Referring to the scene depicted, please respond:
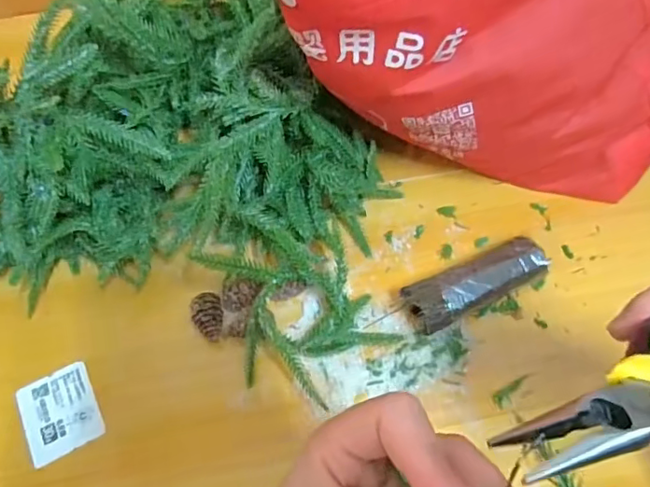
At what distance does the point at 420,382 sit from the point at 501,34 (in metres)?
0.236

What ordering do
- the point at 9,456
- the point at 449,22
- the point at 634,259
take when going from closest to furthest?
the point at 449,22 < the point at 9,456 < the point at 634,259

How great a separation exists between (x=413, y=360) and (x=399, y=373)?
1.4 centimetres

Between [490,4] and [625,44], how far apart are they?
0.407 feet

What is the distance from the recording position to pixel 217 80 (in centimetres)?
39.6

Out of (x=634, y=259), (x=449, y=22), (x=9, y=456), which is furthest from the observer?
(x=634, y=259)

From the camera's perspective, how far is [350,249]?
0.433 metres

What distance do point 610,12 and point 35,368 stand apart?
47.2 cm

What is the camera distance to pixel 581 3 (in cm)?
35.7

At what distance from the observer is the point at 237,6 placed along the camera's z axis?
44.4cm

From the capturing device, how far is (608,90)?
39.7 cm

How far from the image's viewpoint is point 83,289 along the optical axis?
42.7cm

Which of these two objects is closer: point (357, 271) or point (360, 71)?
point (360, 71)

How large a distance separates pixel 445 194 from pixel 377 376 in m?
0.170

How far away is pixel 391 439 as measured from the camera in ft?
0.572

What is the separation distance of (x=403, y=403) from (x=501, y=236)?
0.289 meters

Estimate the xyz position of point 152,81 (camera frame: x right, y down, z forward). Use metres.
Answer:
(-0.140, -0.131, 0.442)

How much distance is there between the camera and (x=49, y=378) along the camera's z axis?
0.392 metres

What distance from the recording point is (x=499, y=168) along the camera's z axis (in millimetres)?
454

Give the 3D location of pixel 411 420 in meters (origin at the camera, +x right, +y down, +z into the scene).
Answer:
(0.028, 0.057, 0.176)

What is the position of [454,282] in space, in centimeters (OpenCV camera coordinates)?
(9.2, 2.7, 38.6)

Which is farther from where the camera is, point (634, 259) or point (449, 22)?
point (634, 259)
